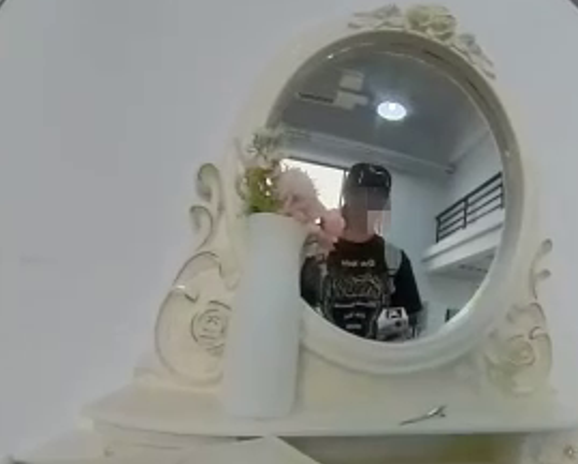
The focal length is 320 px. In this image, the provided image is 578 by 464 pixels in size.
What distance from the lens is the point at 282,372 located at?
37.0cm

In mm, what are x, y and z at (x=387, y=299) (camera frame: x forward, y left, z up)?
(492, -151, -104)

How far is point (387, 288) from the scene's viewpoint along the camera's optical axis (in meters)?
0.500

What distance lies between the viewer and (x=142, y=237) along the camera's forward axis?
50.9 cm

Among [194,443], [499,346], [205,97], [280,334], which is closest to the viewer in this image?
[194,443]

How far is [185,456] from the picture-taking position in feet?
0.866

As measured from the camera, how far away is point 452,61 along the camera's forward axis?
1.923 feet

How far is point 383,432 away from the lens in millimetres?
316

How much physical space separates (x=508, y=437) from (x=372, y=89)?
0.639 meters

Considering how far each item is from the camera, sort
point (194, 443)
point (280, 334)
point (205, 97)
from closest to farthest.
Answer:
1. point (194, 443)
2. point (280, 334)
3. point (205, 97)

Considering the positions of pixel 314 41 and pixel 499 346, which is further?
pixel 314 41

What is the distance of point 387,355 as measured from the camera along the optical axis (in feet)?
1.436

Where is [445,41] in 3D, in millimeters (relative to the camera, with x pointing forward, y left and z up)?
(577, -265, 392)

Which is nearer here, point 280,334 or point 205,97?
point 280,334

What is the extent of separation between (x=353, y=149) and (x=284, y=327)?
1.077ft

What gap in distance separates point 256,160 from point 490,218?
422 mm

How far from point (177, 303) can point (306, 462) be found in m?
0.295

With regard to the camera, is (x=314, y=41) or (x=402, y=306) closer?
(x=402, y=306)

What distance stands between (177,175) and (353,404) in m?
0.424

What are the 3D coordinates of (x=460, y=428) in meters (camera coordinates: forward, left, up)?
(0.311, -0.198, -0.243)

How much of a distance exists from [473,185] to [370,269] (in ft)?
0.866

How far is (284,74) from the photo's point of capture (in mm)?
552

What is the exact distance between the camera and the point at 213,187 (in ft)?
1.676
